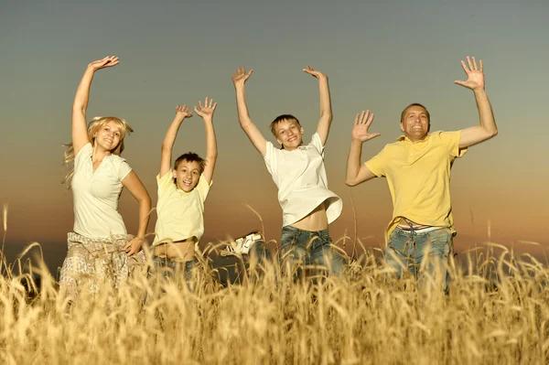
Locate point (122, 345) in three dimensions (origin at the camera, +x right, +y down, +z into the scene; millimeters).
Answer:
(-892, 953, 4043)

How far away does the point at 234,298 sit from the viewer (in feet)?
14.9

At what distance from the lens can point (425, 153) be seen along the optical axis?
6.53 metres

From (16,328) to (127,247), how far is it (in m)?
1.60

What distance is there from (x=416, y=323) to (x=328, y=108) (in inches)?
158

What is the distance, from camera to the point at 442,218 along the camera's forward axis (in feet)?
20.5

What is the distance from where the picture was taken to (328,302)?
4.03 metres

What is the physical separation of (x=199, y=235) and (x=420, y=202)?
2.44 metres

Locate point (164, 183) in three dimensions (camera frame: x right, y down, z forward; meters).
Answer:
(-1.21, 0.01, 7.57)

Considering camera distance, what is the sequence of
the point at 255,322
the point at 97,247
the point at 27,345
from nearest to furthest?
the point at 255,322 < the point at 27,345 < the point at 97,247

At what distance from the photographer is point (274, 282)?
4.70 metres

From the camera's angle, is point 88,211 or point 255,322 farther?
point 88,211

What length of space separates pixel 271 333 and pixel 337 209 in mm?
2620

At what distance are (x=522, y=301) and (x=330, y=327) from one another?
1451 millimetres

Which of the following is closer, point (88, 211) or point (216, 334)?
point (216, 334)

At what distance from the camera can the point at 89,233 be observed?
595 centimetres

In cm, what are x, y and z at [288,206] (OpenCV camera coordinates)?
(14, 23, 666)

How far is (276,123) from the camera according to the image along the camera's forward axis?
7105mm

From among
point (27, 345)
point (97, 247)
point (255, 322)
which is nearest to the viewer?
point (255, 322)

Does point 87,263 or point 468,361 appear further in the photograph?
point 87,263

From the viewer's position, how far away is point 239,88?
754 cm

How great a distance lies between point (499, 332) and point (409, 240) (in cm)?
265

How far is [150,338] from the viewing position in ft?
14.0
